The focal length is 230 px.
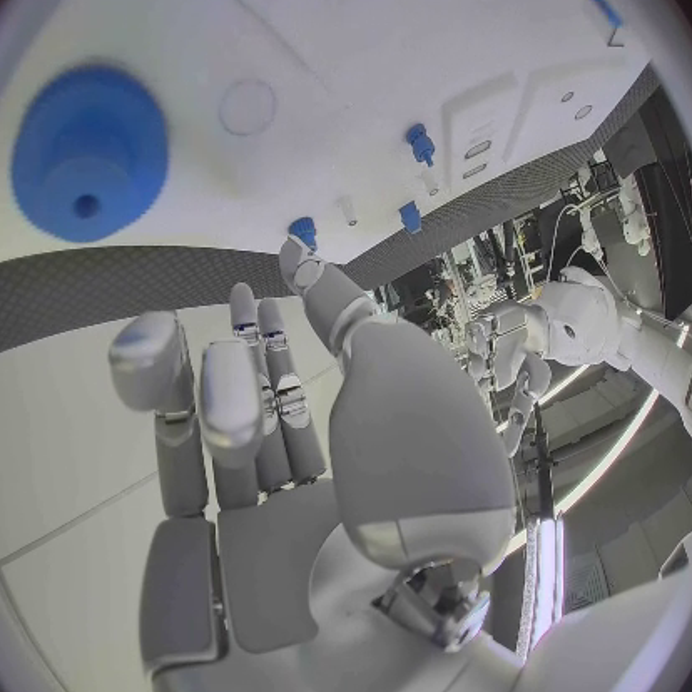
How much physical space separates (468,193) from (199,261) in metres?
0.32

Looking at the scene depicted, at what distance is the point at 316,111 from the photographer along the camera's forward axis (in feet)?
0.28

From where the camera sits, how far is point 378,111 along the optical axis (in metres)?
0.10

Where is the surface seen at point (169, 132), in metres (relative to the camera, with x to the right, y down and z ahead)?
(-0.067, -0.067, 0.056)

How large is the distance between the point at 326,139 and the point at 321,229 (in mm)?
100

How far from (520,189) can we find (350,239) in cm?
33.5

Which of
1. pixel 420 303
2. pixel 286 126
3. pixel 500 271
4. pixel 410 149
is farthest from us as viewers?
pixel 420 303

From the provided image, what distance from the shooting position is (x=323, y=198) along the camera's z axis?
156mm

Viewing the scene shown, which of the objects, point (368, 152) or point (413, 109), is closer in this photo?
point (413, 109)

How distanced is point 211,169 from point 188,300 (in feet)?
0.51

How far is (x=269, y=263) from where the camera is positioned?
227 millimetres

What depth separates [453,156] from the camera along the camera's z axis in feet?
0.48

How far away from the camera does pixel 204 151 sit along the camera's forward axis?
74 millimetres

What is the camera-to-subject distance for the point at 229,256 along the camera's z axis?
17.5 cm

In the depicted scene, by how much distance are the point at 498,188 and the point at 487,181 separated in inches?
3.02

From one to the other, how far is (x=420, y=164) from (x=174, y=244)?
191 millimetres

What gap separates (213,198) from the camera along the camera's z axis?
4.07 inches

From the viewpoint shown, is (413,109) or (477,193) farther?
(477,193)

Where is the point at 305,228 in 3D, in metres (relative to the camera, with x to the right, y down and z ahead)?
(-0.032, -0.075, 0.168)

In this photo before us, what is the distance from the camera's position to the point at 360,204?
189mm

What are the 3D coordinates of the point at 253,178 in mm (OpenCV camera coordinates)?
(-51, -75, 106)

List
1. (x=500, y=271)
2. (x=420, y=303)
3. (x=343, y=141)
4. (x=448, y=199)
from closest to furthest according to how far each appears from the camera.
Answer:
1. (x=343, y=141)
2. (x=448, y=199)
3. (x=500, y=271)
4. (x=420, y=303)
